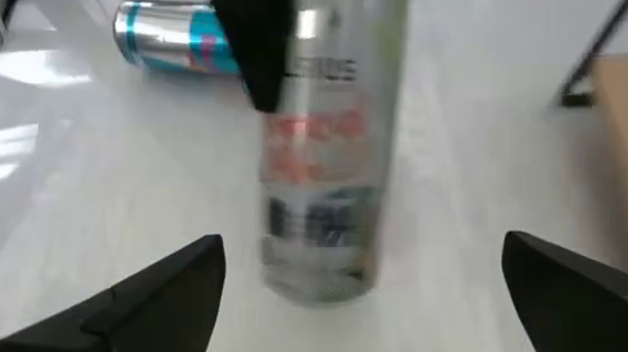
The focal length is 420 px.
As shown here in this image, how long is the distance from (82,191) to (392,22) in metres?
0.27

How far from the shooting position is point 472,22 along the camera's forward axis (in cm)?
34.3

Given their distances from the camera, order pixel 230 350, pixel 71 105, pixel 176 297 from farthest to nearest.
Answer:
pixel 71 105 → pixel 230 350 → pixel 176 297

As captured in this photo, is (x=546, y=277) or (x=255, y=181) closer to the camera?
(x=546, y=277)

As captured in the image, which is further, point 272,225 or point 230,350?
point 230,350

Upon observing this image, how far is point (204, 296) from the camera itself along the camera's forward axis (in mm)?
92

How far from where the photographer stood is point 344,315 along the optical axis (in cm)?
25.1

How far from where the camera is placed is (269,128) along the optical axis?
0.16 meters

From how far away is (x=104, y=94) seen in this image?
35.3cm

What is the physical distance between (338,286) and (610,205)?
20.6 centimetres

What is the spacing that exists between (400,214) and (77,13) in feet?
1.18

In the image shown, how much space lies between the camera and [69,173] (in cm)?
32.1

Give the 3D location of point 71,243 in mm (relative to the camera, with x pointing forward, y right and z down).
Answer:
(294, -172, 48)

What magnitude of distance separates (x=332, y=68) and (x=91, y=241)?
0.24 meters

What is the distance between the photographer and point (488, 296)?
24.6cm

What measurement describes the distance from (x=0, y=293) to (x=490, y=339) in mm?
322

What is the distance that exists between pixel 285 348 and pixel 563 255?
19.6 cm

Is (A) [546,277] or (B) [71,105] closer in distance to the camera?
(A) [546,277]

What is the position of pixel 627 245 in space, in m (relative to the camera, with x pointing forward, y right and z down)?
(0.249, 0.196, 0.043)

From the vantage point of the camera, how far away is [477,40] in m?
0.33

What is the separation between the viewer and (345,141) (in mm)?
151

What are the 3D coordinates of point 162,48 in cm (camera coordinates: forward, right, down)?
(31.4, -11.4, -9.6)

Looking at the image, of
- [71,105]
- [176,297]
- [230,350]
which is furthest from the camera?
[71,105]
